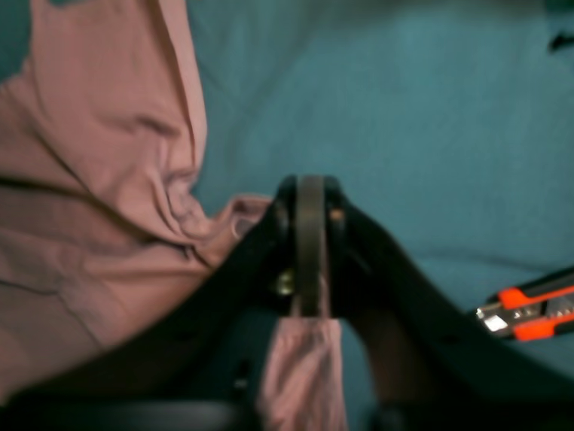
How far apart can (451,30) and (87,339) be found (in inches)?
13.55

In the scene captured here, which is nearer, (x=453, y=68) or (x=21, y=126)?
(x=453, y=68)

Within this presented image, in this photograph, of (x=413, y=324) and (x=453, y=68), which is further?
(x=453, y=68)

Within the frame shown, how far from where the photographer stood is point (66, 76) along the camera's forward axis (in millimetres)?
285

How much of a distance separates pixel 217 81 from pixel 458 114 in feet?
0.579

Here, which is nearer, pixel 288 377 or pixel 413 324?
pixel 413 324

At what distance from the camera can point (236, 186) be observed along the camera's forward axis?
244 millimetres

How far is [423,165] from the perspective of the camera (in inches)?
8.47

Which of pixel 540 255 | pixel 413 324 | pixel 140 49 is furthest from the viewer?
pixel 140 49

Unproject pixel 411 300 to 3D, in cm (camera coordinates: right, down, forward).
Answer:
(2.5, 1.7, 6.3)

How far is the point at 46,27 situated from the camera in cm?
29.4

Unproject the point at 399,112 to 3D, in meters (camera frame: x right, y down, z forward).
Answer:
(0.078, -0.071, 0.221)

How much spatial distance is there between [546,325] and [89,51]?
388mm

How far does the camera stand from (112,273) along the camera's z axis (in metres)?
0.250

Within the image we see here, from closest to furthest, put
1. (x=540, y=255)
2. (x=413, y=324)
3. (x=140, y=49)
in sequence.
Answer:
1. (x=413, y=324)
2. (x=540, y=255)
3. (x=140, y=49)

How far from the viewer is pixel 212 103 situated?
25.4 cm

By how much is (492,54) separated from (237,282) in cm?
23.7

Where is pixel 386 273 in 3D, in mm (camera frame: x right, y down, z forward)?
(22, 13, 71)

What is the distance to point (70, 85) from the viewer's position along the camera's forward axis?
283mm

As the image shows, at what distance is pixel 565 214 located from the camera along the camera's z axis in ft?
0.634

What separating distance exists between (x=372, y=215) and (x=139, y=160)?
0.180 metres

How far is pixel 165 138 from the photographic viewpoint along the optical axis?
260 millimetres

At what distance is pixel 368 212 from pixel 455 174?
63 mm
